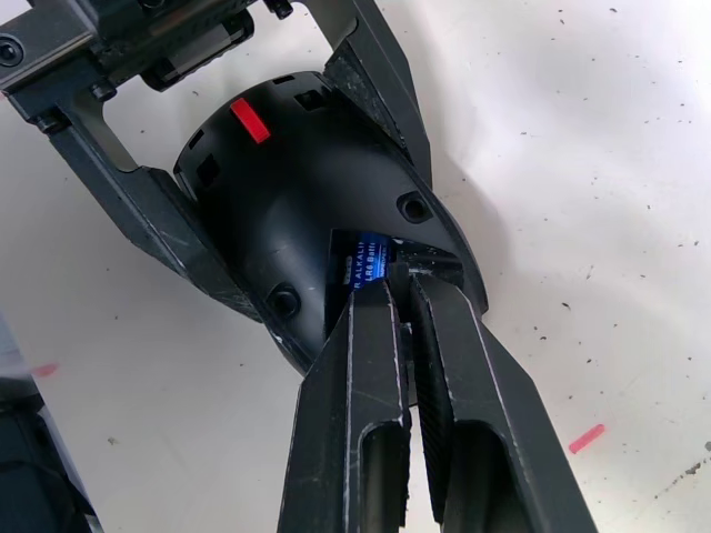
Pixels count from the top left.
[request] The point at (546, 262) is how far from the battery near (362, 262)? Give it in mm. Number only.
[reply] 68
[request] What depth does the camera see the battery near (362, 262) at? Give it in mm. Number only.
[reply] 118
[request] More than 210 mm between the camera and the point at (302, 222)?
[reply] Nope
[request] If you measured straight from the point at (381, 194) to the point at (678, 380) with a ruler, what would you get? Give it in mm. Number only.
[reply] 112
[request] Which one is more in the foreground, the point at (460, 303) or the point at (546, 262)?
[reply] point at (460, 303)
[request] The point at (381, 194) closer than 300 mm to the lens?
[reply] Yep
